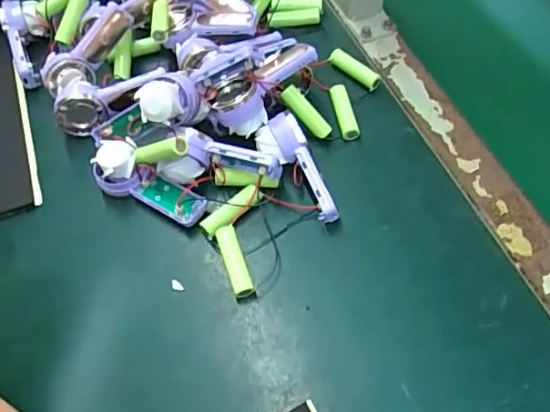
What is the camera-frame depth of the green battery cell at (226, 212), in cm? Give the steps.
Edges: (204, 231), (258, 190)
Physical size parallel to the image plane ≈ 5.0 cm
Size in the image = √((258 - 204)² + (231 - 190)²) = 68 px
Focal length ≈ 540 px
Distance from the camera = focal length × physical size / size in the image = 540 × 5.0 / 68 = 39.7 cm
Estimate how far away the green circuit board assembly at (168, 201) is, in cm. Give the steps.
Edges: (140, 183), (202, 216)
Physical size parallel to the image plane ≈ 5.2 cm
Size in the image = √((202 - 140)² + (216 - 183)²) = 70 px
Distance from the camera = focal length × physical size / size in the image = 540 × 5.2 / 70 = 40.1 cm
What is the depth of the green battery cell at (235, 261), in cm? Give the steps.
Edges: (222, 226), (246, 297)
Physical size parallel to the image plane ≈ 5.2 cm
Size in the image = √((246 - 222)² + (297 - 226)²) = 75 px
Distance from the camera = focal length × physical size / size in the image = 540 × 5.2 / 75 = 37.4 cm
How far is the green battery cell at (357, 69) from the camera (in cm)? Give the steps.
Edges: (331, 52), (378, 85)
Physical size parallel to the image plane ≈ 5.1 cm
Size in the image = √((378 - 331)² + (85 - 52)²) = 57 px
Distance from the camera = focal length × physical size / size in the image = 540 × 5.1 / 57 = 48.3 cm
